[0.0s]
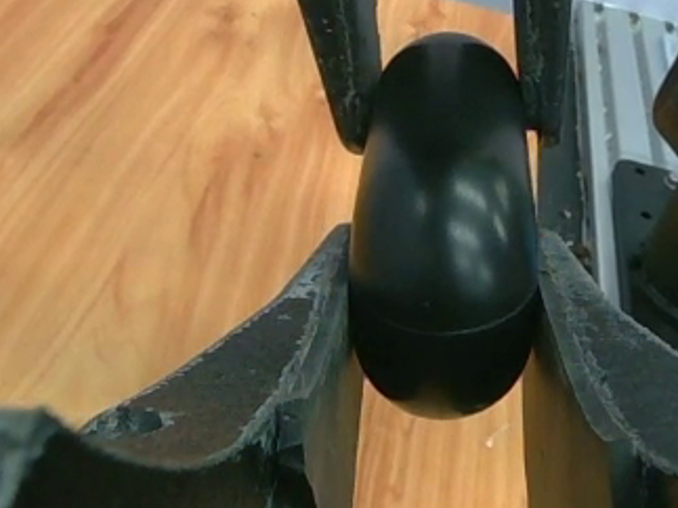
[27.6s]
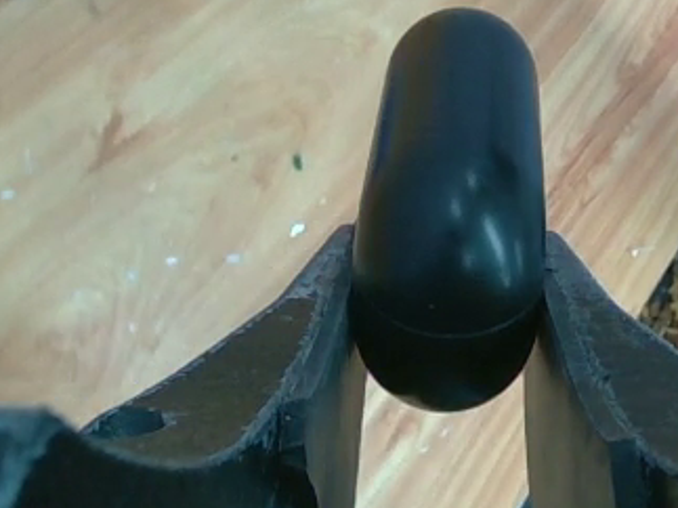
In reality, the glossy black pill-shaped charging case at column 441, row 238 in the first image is 2.3 centimeters wide.
